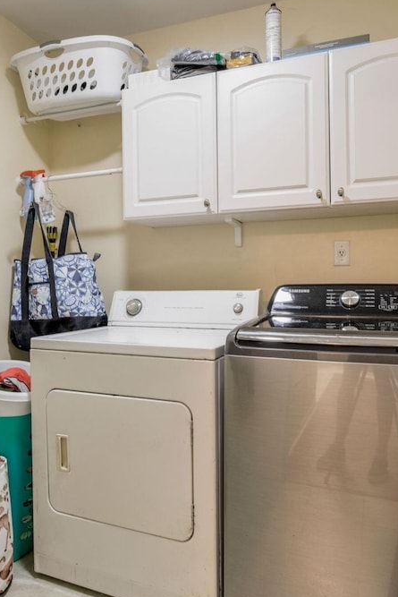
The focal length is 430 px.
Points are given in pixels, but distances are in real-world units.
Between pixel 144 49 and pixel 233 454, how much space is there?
213cm

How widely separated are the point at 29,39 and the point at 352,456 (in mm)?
2581

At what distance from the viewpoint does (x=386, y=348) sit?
1177mm

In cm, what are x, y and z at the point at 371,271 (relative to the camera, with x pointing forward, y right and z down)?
(195, 77, -12)

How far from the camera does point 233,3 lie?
82.4 inches

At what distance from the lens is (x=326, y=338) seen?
4.05 ft

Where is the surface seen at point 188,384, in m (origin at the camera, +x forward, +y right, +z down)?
(1.40, -0.04, 0.28)

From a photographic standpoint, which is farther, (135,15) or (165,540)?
(135,15)

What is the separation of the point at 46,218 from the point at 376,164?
1.59 m

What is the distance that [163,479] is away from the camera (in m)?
1.45

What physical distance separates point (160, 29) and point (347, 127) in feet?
4.23

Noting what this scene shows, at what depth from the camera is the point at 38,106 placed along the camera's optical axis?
2150 mm

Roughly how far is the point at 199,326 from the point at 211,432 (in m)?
0.65

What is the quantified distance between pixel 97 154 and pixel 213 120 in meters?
0.91

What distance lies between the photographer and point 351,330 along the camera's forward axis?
130 centimetres

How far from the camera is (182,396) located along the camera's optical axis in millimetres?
1411

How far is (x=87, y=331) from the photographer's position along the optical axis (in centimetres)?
195

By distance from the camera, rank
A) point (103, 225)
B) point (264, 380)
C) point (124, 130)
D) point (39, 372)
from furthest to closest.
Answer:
point (103, 225)
point (124, 130)
point (39, 372)
point (264, 380)

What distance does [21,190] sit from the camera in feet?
7.59

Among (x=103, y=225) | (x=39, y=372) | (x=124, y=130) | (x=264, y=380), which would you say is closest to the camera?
(x=264, y=380)

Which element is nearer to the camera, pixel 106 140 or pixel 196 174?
pixel 196 174

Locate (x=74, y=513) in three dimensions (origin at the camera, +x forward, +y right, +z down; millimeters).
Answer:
(1599, -462, 796)

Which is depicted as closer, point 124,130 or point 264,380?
point 264,380
